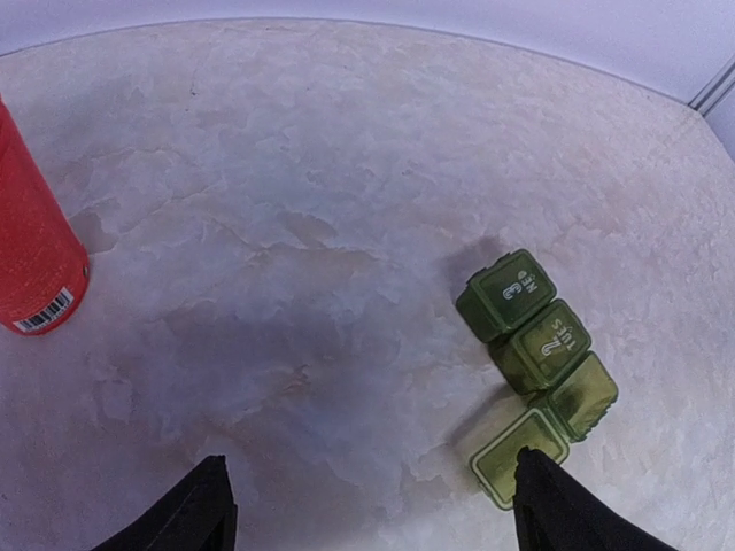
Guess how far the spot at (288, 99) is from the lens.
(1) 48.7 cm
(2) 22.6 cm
2

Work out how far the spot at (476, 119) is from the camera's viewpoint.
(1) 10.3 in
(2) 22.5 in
1

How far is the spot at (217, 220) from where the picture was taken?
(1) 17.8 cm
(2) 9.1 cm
1

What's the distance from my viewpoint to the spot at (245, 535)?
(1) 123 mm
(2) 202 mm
1

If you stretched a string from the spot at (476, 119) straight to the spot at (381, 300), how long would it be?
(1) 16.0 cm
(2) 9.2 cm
1

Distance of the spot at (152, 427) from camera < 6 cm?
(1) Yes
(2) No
2

